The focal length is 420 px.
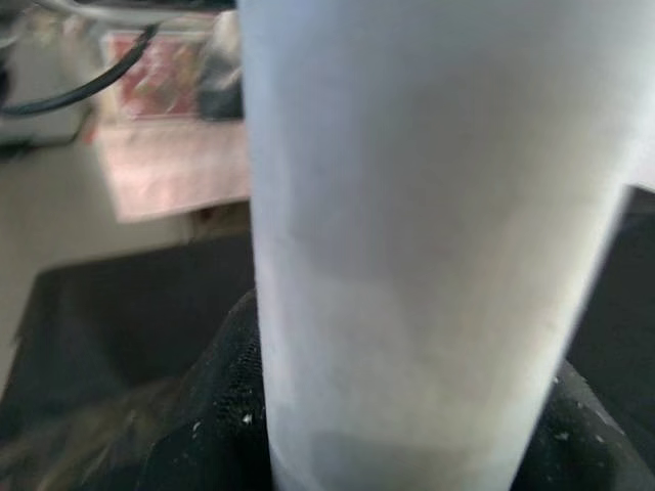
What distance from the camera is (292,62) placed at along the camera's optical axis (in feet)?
0.163

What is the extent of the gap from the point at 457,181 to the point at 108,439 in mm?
293

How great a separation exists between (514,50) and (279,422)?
2.23 inches

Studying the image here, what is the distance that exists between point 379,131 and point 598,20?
25mm

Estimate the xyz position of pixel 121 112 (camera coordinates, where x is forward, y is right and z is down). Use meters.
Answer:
(0.719, -0.359, -0.225)

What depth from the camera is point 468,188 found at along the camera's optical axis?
49 mm

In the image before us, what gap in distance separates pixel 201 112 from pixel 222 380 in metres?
0.768

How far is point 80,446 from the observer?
0.257 m

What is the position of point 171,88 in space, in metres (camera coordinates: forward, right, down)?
(0.726, -0.275, -0.268)

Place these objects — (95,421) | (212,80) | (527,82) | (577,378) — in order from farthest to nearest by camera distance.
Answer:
1. (212,80)
2. (95,421)
3. (577,378)
4. (527,82)

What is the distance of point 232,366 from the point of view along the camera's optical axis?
0.210 feet

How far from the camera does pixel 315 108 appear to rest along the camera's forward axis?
0.164 ft

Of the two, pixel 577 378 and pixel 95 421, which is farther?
pixel 95 421

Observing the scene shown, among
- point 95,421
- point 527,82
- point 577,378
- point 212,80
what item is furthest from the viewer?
point 212,80

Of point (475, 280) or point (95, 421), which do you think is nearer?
point (475, 280)

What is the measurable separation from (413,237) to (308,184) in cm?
1.5

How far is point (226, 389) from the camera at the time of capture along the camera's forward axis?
0.061 meters

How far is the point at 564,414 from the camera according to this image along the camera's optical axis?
6.3cm

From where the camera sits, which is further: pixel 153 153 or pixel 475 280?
pixel 153 153

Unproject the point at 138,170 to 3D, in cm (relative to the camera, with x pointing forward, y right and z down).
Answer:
(76.4, -34.9, -13.1)

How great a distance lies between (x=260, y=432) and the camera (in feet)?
0.199

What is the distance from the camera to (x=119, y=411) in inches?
10.97

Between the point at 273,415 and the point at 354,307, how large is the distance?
21 mm
